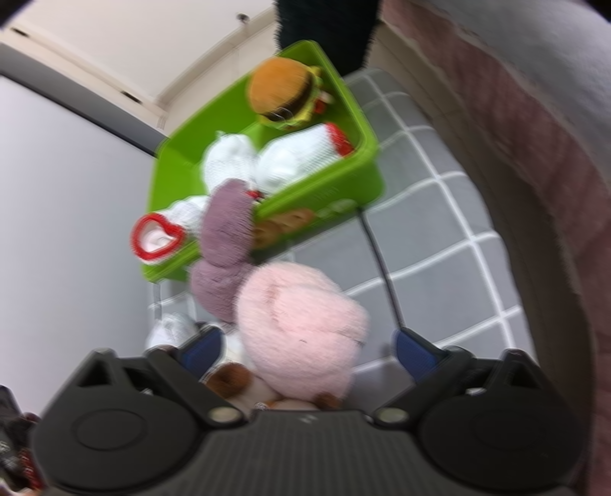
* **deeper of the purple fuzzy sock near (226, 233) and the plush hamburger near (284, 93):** the plush hamburger
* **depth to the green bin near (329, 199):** 202 mm
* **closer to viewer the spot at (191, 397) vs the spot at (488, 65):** the spot at (191, 397)
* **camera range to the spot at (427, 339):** 171 mm
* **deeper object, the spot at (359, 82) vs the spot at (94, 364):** the spot at (359, 82)
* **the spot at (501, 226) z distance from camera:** 419 mm
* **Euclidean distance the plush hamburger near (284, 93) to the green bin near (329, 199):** 118 mm
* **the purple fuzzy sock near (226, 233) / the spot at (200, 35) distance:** 1537 mm
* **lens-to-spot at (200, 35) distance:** 1041 mm
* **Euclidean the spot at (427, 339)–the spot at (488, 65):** 280 mm
